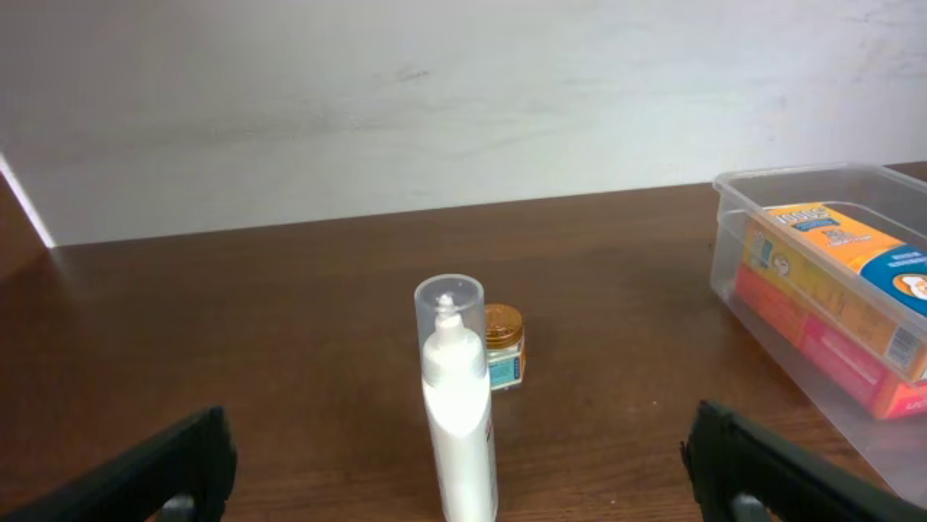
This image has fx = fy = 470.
**I need the distance from the fingertips to the bottle at (x=449, y=295). Tell me briefly.**
Around 9.9 cm, I'd say.

**Distance the end effector must still advance to draw level with the container at (x=821, y=296)? Answer in a sentence.**
That'd be 17.7 cm.

**Is the small jar beyond where the jaws end up after a 50 cm advance along their pointing direction? Write 1 for yes and 0 for no.**
0

**Which way must you shift to be aligned with the container at (x=821, y=296): left or right? Tell me briefly.**
Right, judging by the image.

**Which way must you shift to be aligned with the small jar: left or right? Tell me briefly.**
The small jar? right.

